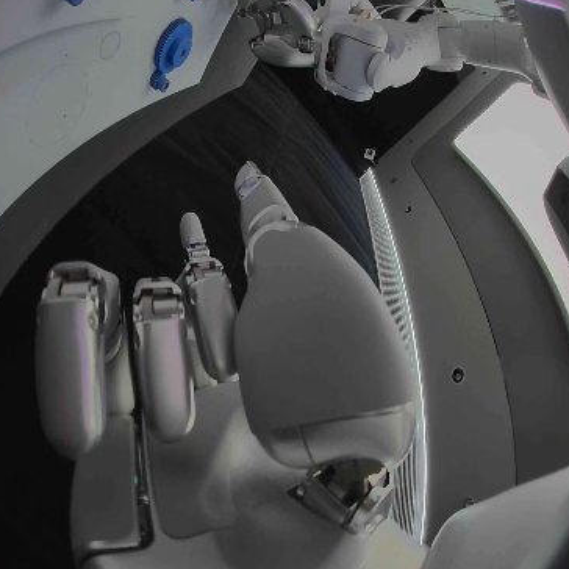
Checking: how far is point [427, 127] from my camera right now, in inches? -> approximately 83.5 in
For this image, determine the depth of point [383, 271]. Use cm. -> approximately 219.7 cm
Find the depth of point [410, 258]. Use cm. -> approximately 195.4 cm
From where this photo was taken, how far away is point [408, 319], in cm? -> approximately 176.9 cm
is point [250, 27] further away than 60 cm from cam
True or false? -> false
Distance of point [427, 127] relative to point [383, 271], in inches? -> approximately 65.6 in
